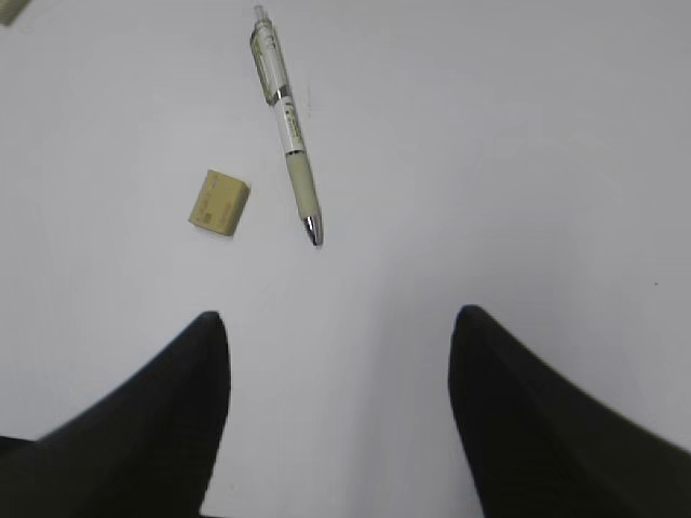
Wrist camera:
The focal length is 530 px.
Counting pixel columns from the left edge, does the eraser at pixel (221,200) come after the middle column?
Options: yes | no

no

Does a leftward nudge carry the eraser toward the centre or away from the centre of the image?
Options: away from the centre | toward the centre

away from the centre

